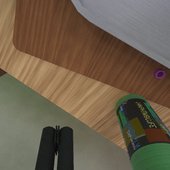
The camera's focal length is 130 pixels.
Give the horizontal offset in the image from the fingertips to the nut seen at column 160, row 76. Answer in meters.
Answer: right by 0.150 meters
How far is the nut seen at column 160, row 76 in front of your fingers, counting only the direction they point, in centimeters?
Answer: ~9.6 centimeters
